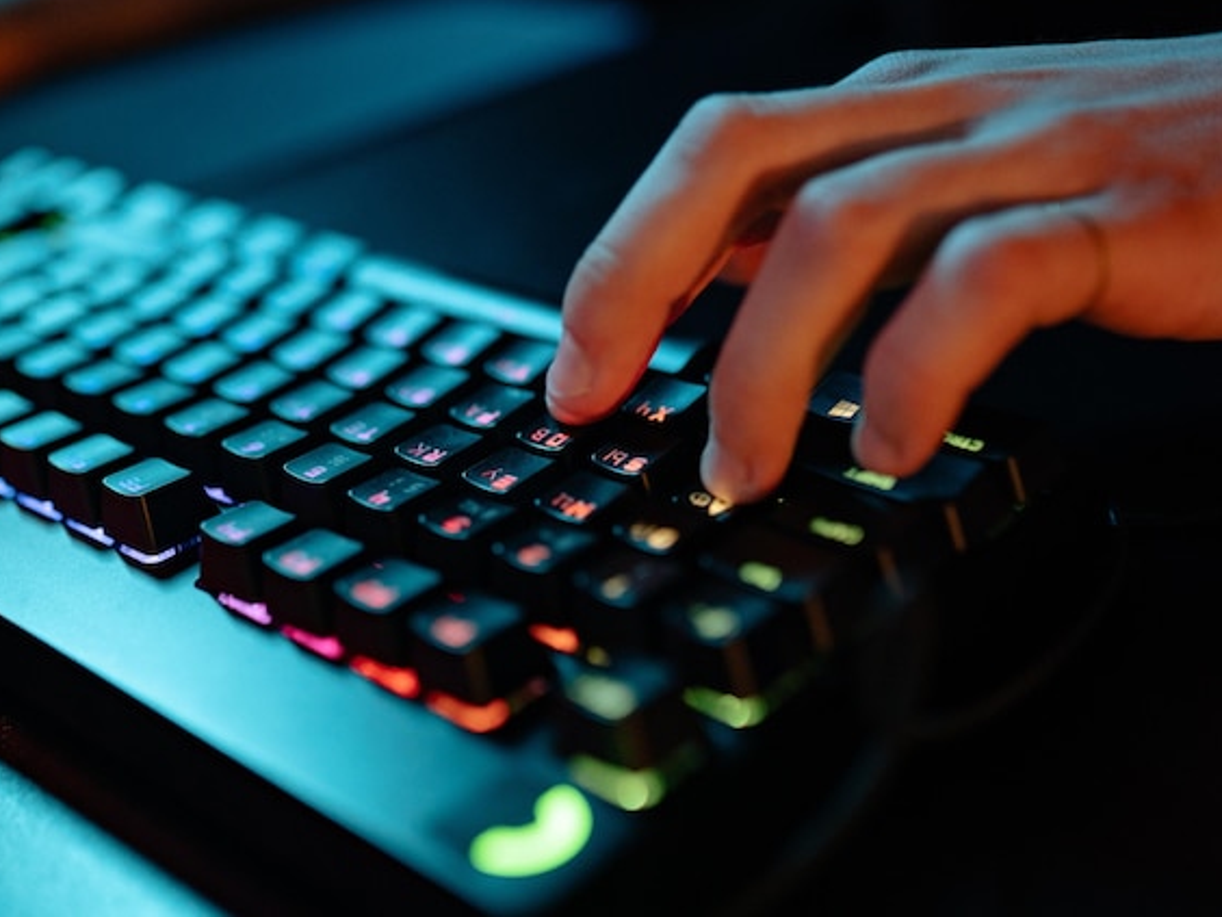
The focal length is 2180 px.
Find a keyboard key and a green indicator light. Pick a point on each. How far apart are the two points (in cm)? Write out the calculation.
Keyboard key: pixel (733, 640), depth ≈ 30.8 cm
Green indicator light: pixel (538, 837), depth ≈ 29.6 cm
Gap in the image plane ≈ 3.8 cm
Depth gap = 30.8 − 29.6 = 1.2 cm
Total distance = √(gap in the image plane² + depth gap²) = √(3.8² + 1.2²) = 4.0 cm
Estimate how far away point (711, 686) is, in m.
0.310
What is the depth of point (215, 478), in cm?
38.5
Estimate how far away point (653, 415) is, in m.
0.370
